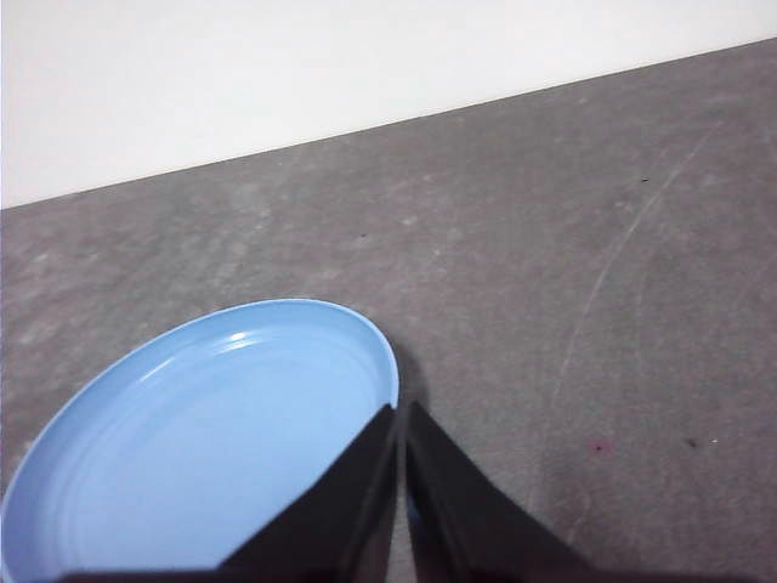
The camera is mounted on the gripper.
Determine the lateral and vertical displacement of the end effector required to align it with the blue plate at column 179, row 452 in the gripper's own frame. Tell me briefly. The gripper should go 120mm to the left and 119mm down.
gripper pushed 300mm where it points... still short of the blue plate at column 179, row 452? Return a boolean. False
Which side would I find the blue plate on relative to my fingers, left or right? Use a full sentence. From the hand's current position, the blue plate is to the left.
